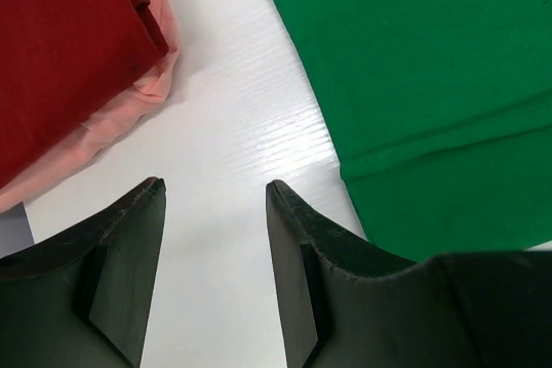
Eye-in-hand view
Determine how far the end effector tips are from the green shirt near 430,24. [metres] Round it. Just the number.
0.17
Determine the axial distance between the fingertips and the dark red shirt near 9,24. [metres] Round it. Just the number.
0.15
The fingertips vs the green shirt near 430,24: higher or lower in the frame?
lower
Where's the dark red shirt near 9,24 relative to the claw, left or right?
left
